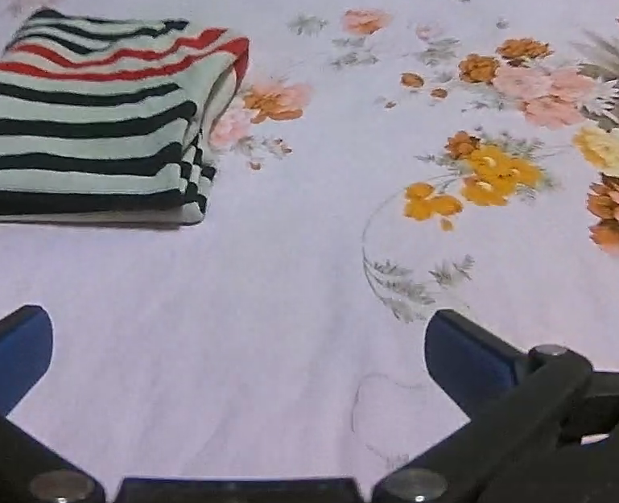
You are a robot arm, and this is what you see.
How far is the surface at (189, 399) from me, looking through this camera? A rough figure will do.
Roughly 0.29 meters.

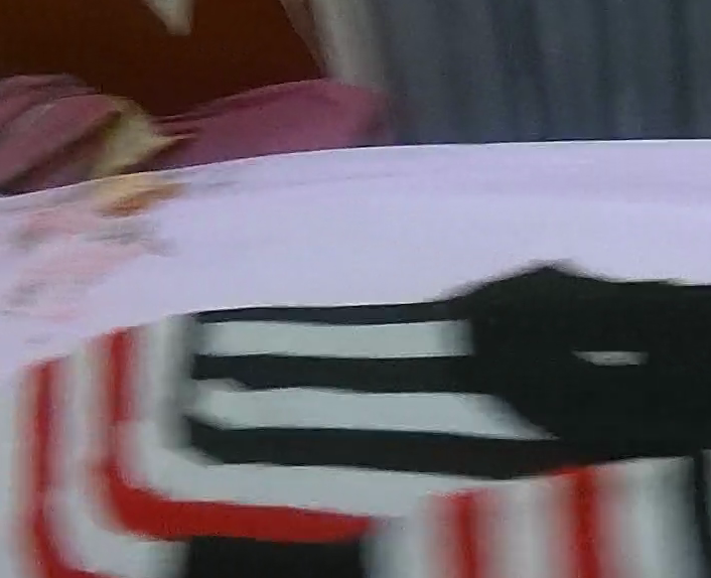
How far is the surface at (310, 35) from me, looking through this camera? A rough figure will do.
Roughly 1.54 meters.

